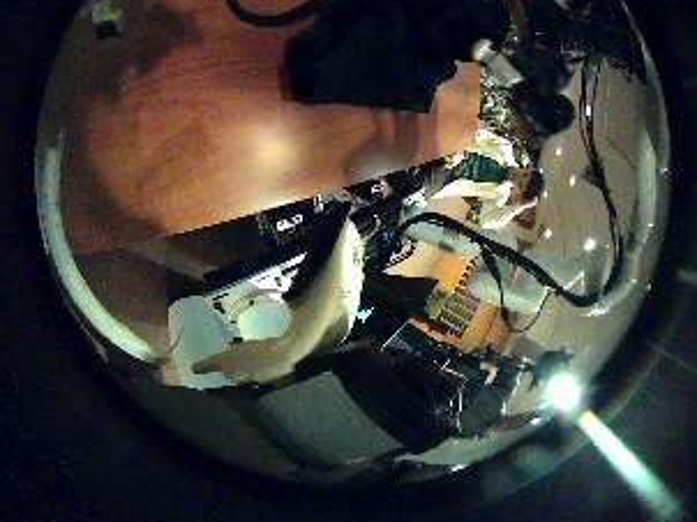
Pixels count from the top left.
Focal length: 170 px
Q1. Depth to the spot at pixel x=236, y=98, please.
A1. 8.0 cm

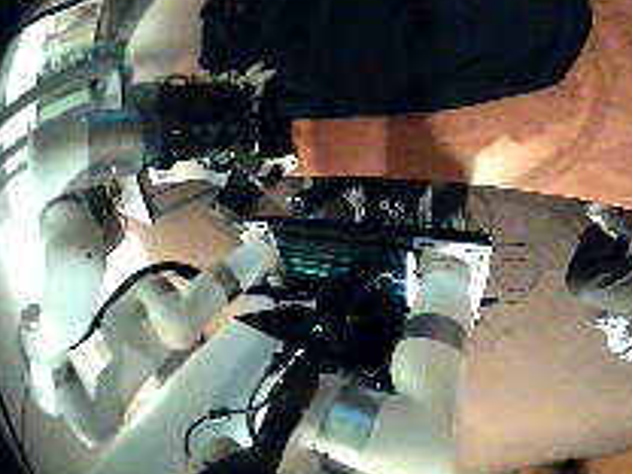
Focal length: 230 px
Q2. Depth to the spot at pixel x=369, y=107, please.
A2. 25.4 cm

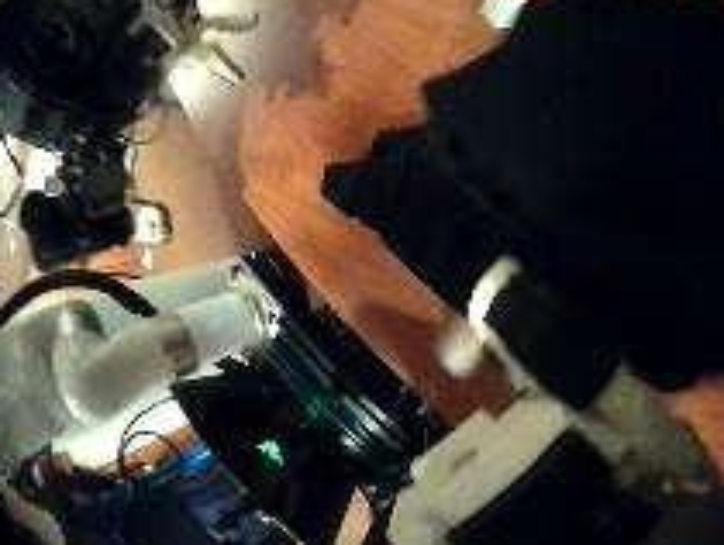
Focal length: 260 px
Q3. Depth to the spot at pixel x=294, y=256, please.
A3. 27.4 cm

